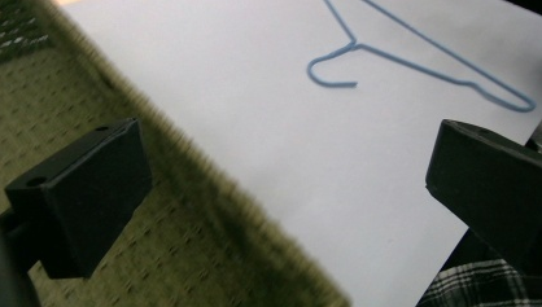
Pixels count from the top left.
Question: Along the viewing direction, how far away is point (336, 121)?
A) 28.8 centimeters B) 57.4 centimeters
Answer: A

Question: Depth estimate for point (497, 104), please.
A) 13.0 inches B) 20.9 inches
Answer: A

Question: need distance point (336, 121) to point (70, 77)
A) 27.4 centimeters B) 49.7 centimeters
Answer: A

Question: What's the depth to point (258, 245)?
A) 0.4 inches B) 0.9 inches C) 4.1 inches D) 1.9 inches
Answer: C

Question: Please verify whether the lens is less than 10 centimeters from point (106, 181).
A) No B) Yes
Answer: B

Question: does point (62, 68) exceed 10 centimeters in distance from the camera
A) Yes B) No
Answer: A

